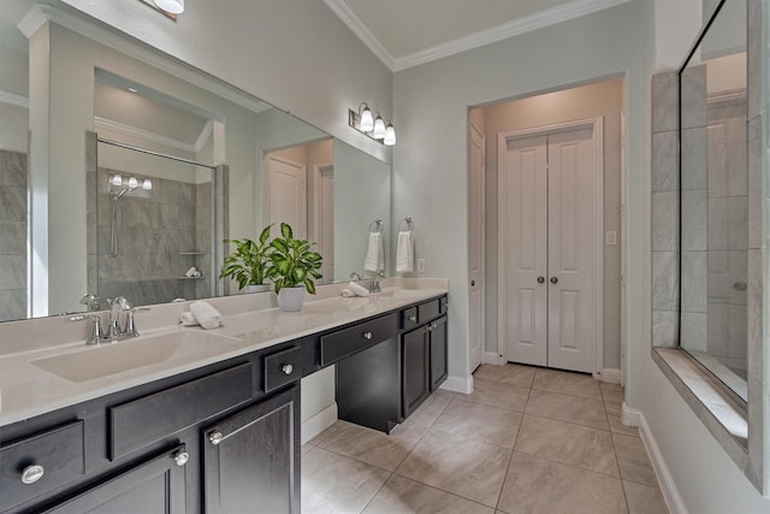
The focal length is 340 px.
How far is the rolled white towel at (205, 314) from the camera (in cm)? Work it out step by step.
Endpoints: (192, 314), (221, 314)
Real size ~ 11.3 cm
Size in pixels = 221 - 192 = 29 px
Distance = focal length * real size / size in pixels = 340 * 11.3 / 29 = 132.5 cm
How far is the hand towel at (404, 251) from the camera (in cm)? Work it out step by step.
Endpoints: (405, 230), (404, 273)
Real size ~ 35.2 cm
Size in pixels = sqrt((405 - 404)**2 + (273 - 230)**2) = 43 px
Distance = focal length * real size / size in pixels = 340 * 35.2 / 43 = 278.3 cm
